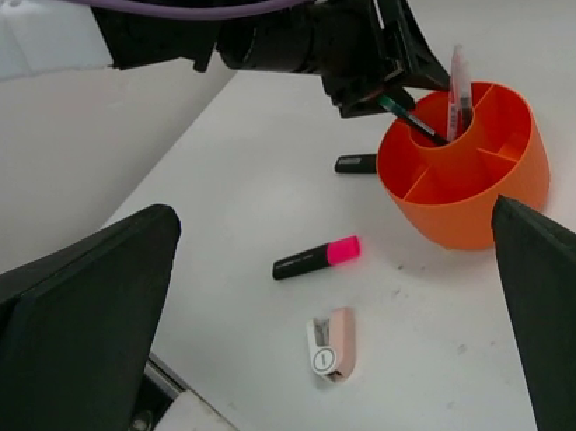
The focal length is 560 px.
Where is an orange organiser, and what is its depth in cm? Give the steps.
Pixel: (444, 186)
Endpoints: (398, 205), (539, 137)
Size in the image = sqrt((539 - 398)^2 + (205 - 137)^2) = 157 px
Real size ≈ 13.2 cm
Distance from the camera = focal length * real size / size in the image = 560 * 13.2 / 157 = 47.1 cm
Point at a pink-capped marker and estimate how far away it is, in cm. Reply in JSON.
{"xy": [330, 255], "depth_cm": 58.5}
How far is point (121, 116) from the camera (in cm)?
89.8
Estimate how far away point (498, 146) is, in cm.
52.4
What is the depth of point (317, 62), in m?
0.42
